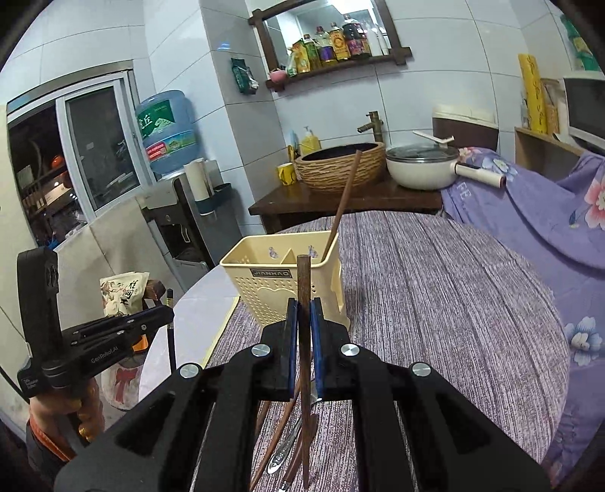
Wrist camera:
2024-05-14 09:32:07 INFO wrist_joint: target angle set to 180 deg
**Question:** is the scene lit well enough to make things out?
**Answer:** Yes, the room is bright and most things are easy to make out.

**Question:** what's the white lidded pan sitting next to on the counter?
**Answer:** a woven basket-like basin

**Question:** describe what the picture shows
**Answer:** A black gripper holds a brown stick upright over a table with a striped grey cloth and a cream plastic basket, with a tiled wash area behind and another hand-held device at the left.

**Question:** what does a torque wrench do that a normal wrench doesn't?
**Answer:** It lets you tighten a fastener to a specific torque.

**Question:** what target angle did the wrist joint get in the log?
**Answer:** The wrist joint target angle was set to 180 deg.

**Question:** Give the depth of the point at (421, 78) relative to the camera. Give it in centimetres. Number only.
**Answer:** 77.9

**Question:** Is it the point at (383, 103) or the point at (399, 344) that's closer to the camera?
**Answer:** point at (399, 344)

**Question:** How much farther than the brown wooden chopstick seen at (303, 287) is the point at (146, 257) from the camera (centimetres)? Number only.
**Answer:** 89.9

